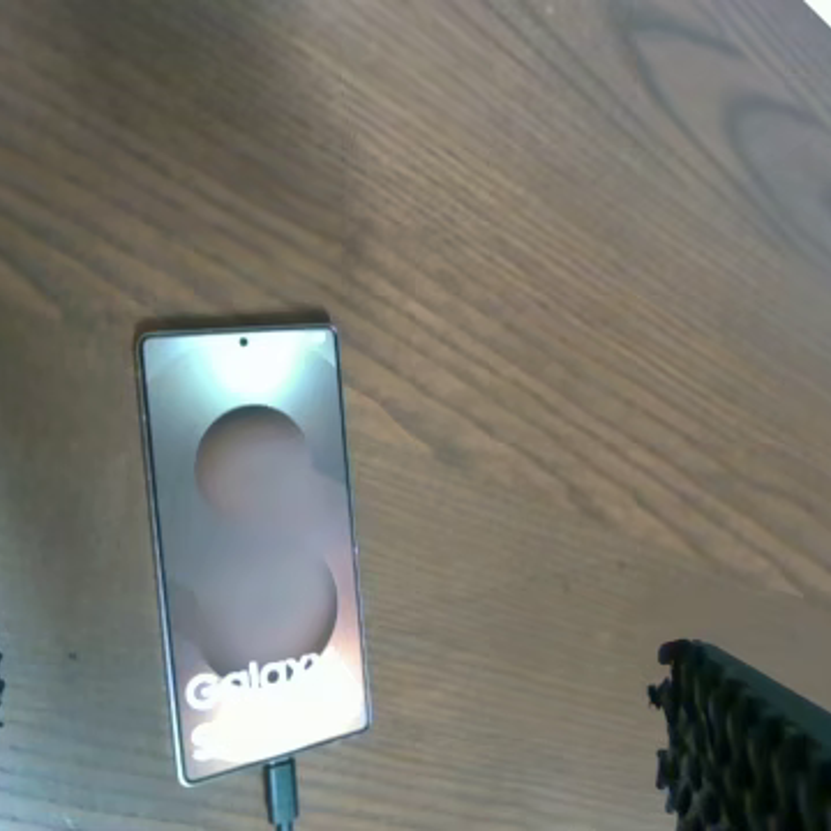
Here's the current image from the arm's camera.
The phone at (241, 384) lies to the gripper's left.
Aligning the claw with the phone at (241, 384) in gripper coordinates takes 3.8 centimeters left and 3.8 centimeters down.
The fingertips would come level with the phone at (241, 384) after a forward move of 18.1 centimeters.
